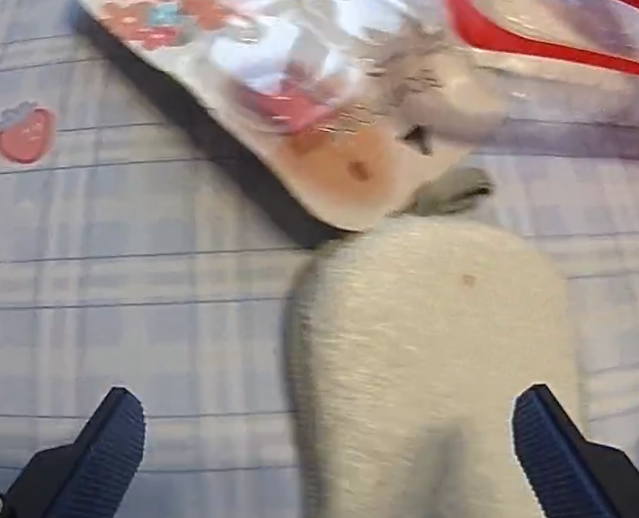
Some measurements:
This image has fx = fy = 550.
### The spot at <181, 293> — depth?
Options: 12.5in | 6.2in
6.2in

### In terms of depth, which comes first from the camera: the spot at <428, 417> or the spot at <138, 32>?
Options: the spot at <428, 417> | the spot at <138, 32>
the spot at <428, 417>

### What distance separates the spot at <609, 249> from the spot at <306, 507>?
Options: 5.3in | 3.7in
5.3in

### Quick sanity check: the spot at <609, 249> more than 10in out from the camera?
Options: Yes | No
No

### Any idea how far the spot at <138, 32> is from the spot at <428, 417>?
Options: 4.3in | 6.1in
6.1in

### Measure the straight-line distance from the spot at <446, 455> to the spot at <181, 293>.
Options: 3.4in | 1.5in | 2.2in
3.4in

### Estimate the distance between the camera and the spot at <306, 507>.
Options: 1.8in | 3.1in | 5.4in | 1.1in
5.4in

